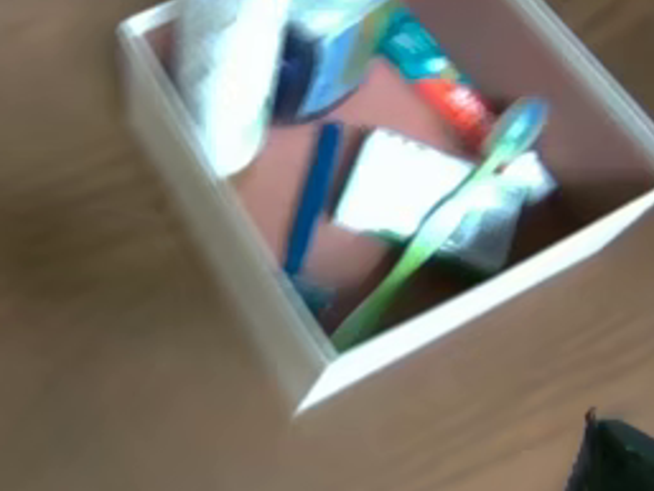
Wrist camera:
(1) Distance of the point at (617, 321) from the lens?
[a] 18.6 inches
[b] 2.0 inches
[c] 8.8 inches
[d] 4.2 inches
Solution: [a]
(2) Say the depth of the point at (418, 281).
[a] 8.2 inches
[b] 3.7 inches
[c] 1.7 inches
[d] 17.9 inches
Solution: [d]
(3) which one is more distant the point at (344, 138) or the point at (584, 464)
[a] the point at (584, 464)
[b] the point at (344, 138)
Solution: [b]
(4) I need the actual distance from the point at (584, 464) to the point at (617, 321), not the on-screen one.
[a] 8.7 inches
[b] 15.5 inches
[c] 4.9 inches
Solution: [b]
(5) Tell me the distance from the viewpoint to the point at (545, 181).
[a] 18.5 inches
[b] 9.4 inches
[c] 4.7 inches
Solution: [a]
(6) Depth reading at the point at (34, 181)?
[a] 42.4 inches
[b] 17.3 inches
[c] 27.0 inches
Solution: [b]
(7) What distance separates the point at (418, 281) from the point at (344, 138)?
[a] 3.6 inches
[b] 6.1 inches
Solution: [a]
